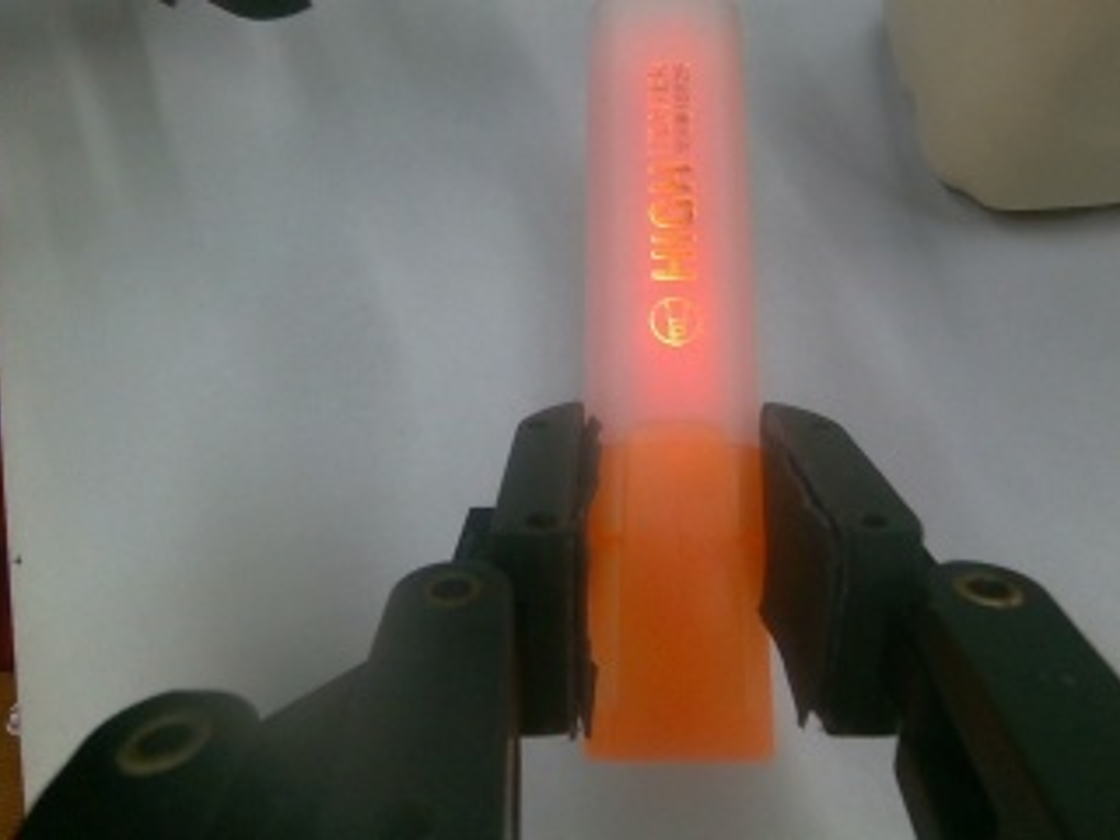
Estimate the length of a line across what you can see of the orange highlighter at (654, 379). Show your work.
True size: about 1.9 cm
Opposite edges: (589, 379), (754, 379)
Size in pixels = 754 - 589 = 165 px
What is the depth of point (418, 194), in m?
0.195
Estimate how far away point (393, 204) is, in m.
0.195
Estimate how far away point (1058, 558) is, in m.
0.150
